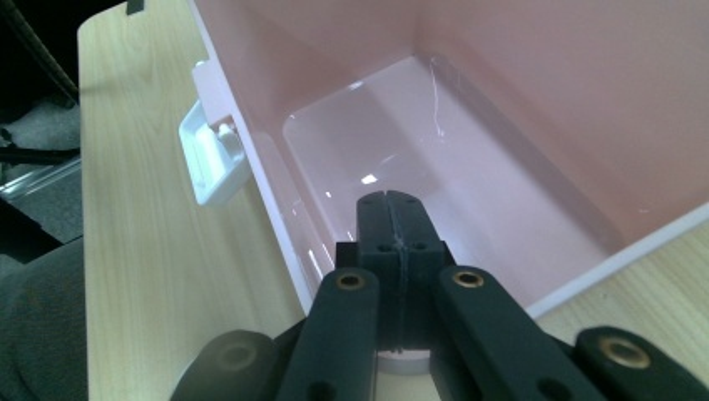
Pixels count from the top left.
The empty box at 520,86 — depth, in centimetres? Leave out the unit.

23.8

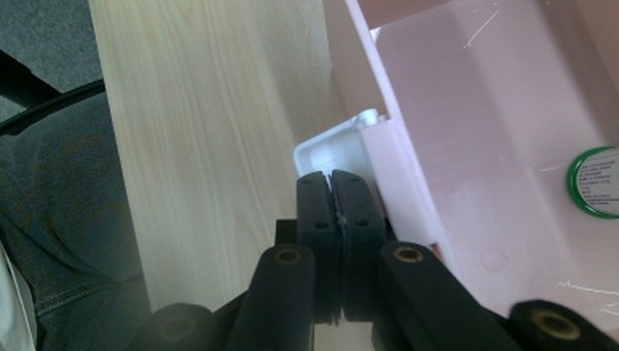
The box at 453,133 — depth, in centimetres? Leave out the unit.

20.8

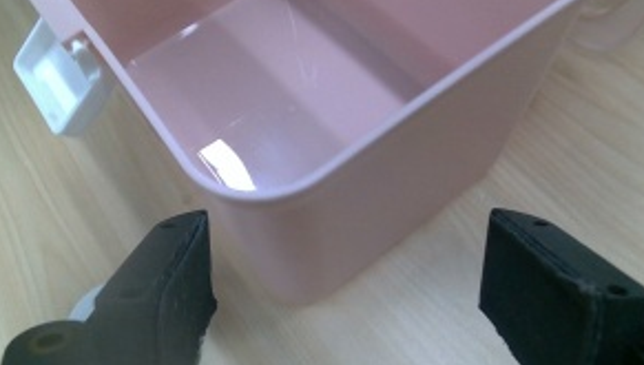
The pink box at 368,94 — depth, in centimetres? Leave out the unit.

29.4

